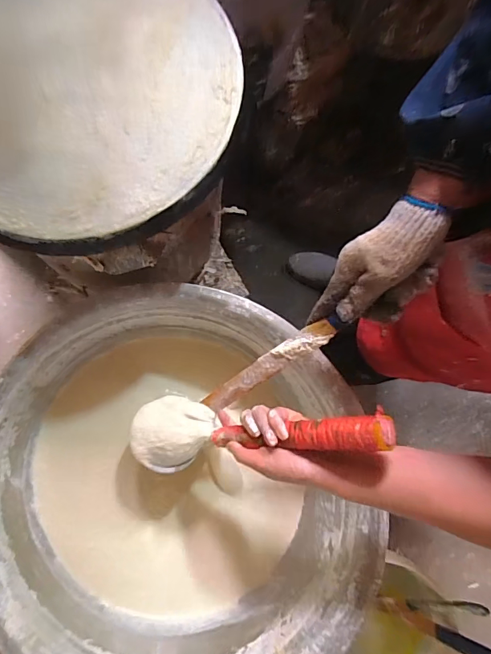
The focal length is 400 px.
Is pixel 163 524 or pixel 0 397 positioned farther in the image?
pixel 163 524

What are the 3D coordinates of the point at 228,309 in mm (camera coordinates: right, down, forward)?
(-30, -26, 579)

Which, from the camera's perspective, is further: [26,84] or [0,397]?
[0,397]

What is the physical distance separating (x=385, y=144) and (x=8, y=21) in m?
1.323

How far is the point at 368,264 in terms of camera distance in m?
0.423

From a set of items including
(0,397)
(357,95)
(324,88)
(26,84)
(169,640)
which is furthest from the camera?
(357,95)

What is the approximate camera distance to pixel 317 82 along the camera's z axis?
1037mm

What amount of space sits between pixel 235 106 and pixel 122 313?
0.316 meters

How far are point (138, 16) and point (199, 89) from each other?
117 millimetres

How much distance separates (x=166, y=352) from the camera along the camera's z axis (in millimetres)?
702

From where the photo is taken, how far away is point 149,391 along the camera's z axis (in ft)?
2.267

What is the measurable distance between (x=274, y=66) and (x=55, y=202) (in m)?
0.667

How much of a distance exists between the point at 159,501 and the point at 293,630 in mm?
266

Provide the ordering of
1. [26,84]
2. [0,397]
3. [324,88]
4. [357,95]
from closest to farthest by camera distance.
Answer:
[26,84] → [0,397] → [324,88] → [357,95]

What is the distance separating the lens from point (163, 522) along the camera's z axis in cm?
69.4

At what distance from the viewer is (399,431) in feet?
4.743

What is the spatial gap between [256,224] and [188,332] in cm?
90.0

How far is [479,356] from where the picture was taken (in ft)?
1.862

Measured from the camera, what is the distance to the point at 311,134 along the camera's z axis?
136.7 centimetres

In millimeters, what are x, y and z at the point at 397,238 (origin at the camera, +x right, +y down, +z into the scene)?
(139, -85, 409)

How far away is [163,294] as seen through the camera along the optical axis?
0.572 metres

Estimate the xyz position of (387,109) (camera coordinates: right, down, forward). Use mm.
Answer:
(445, -712, 1390)

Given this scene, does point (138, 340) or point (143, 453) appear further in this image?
point (138, 340)
